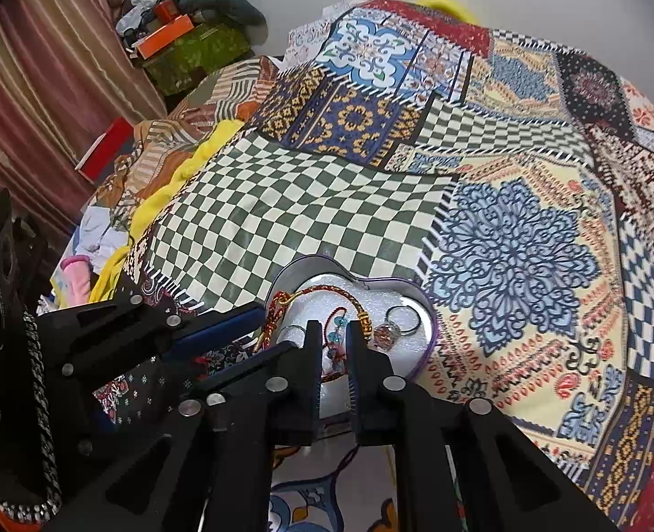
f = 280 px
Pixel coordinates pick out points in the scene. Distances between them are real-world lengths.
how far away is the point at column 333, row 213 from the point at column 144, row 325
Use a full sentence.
Taking depth into account, the point at column 144, row 325 and the point at column 333, row 213 are 15.7 centimeters apart.
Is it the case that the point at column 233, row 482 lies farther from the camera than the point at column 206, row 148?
No.
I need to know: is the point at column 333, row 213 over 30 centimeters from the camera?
No.
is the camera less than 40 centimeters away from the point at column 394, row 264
Yes.
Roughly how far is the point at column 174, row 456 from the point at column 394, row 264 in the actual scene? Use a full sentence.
As the crow flies, the point at column 174, row 456 to the point at column 394, row 264 is 16.3 centimeters.
